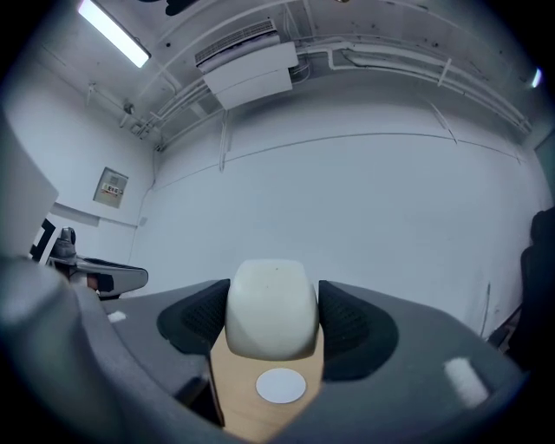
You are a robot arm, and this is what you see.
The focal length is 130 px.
The distance from the camera to pixel <399, 212> comes out to 68 centimeters.
The distance from the camera to pixel <324, 166> comes out to 92 centimeters.
The distance from the camera to pixel <185, 150> comes out to 162 centimeters.
The distance from the camera to pixel <188, 209> comes out to 127 centimeters.
The distance from the camera to pixel <237, 179> comes out to 115 centimeters.
The distance from the camera to pixel <262, 181> comes out to 105 centimeters.
Pixel <178, 200> lies at roughly 137 centimeters from the camera.
From pixel <324, 166> to pixel <185, 150> it is 199 centimeters.
